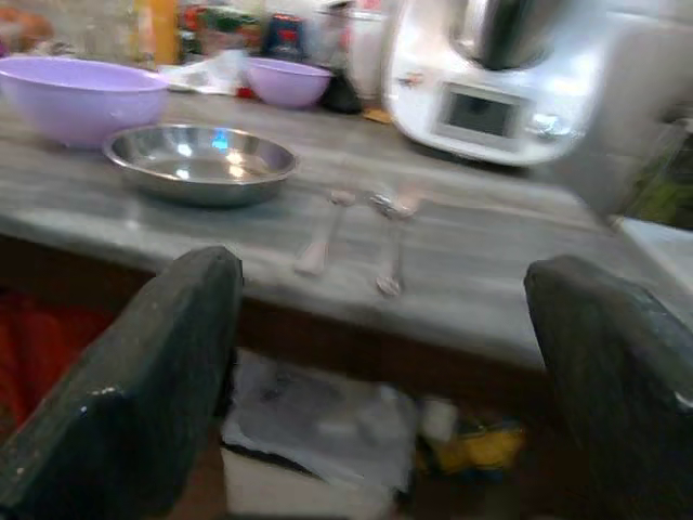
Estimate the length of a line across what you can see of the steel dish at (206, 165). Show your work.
Physical size ~ 14.3 cm
Edges: (106, 156), (292, 173)
Apparent size = sqrt((292 - 106)**2 + (173 - 156)**2) = 187 px
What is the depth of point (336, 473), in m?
0.741
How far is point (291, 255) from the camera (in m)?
0.310
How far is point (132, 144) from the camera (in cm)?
40.1
